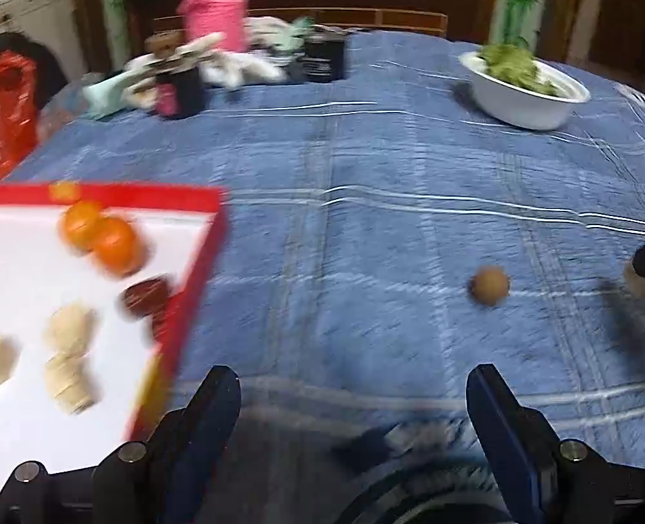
> From the camera's viewpoint, is the point at column 612, row 74 closer in than the point at column 255, row 471? Format: JSON
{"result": false}
> Where along the depth axis is the point at column 285, row 226, counting from the camera in centimeters? Format: JSON
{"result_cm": 22.0}
> Looking at this photo, what's the depth of the point at column 114, row 405 in centimeters? Format: JSON
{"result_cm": 13.9}
> Please determine how far apart the point at column 255, row 471 and the point at column 612, row 74 are. [centimeters] Format: JSON
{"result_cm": 395.7}
> Could you check which is nearer to the camera, the point at column 256, row 229 or the point at column 286, row 502? Format: JSON
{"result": "point at column 286, row 502"}
> What's the distance to the point at column 63, row 277 from the camera position in centimeters? Format: JSON
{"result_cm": 18.7}
